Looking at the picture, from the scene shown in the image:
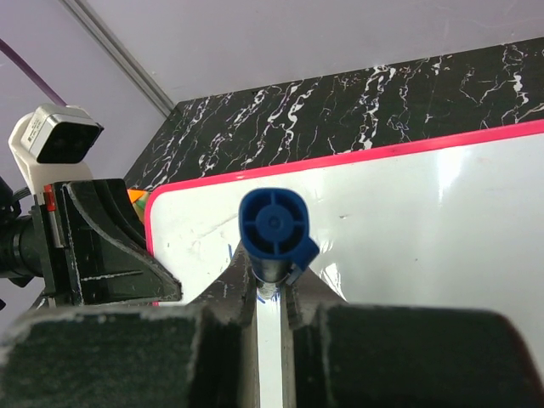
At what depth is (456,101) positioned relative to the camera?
16.46 inches

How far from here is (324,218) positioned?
0.199 m

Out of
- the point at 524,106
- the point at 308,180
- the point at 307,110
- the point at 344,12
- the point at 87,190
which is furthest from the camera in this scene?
the point at 307,110

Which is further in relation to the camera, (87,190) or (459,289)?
(87,190)

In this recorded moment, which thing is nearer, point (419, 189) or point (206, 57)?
point (419, 189)

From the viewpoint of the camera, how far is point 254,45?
59.5cm

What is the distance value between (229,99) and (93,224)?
51.8cm

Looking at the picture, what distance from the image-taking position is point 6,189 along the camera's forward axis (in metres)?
0.286

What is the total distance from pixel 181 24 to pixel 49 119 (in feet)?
1.506

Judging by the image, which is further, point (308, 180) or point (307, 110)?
point (307, 110)

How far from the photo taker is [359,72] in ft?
1.802

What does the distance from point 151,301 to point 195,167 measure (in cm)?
38.7

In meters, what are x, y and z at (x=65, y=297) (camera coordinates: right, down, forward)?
(-0.162, 0.069, 0.253)

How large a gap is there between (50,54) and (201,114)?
0.973ft

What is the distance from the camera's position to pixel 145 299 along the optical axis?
0.253 m

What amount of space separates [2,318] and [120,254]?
50.1 cm

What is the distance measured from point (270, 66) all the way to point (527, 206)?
0.554 metres

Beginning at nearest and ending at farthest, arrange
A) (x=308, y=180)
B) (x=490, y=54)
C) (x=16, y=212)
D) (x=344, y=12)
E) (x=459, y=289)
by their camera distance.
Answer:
(x=459, y=289) < (x=308, y=180) < (x=16, y=212) < (x=490, y=54) < (x=344, y=12)

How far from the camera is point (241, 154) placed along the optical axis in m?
0.565

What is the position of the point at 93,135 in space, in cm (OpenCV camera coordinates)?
(-15.4, -6.1, 27.9)

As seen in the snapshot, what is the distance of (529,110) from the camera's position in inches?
14.27

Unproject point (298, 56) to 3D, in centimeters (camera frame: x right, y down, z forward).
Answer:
(4.1, -26.5, 58.1)

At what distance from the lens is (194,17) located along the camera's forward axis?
59.0 cm
